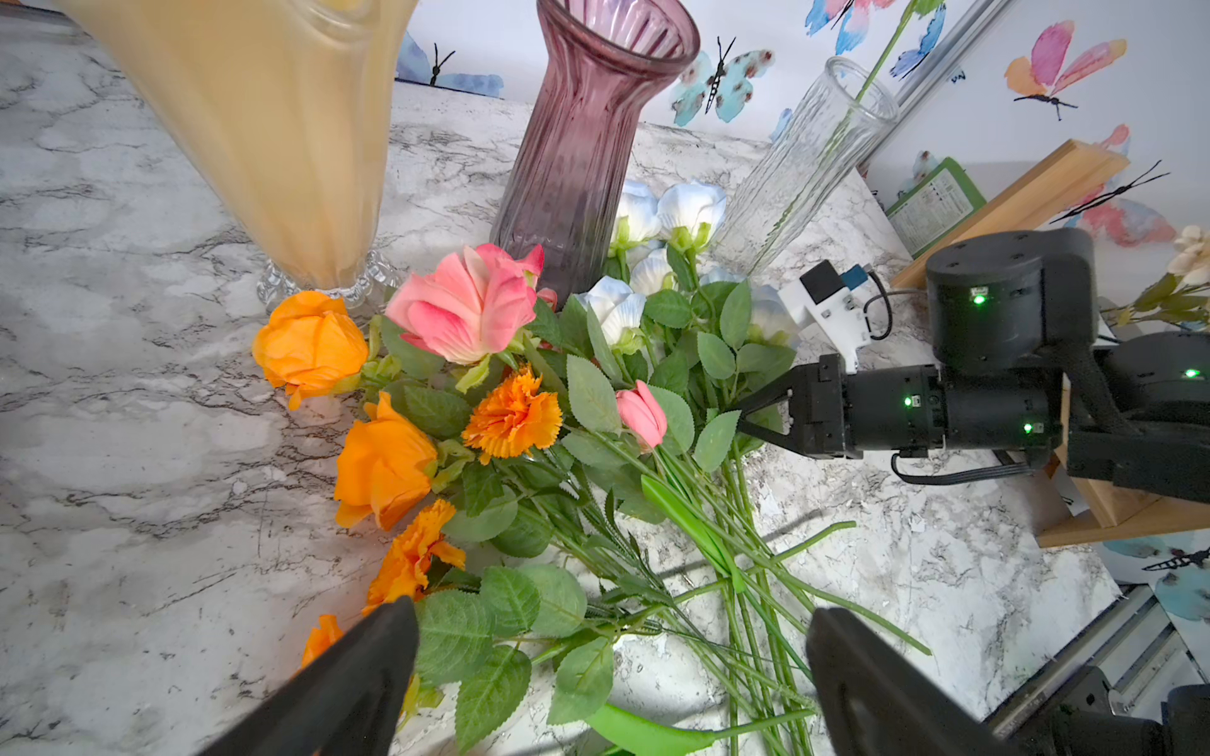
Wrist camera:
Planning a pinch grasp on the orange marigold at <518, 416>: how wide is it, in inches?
2.0
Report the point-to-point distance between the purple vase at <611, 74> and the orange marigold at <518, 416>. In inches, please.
7.2
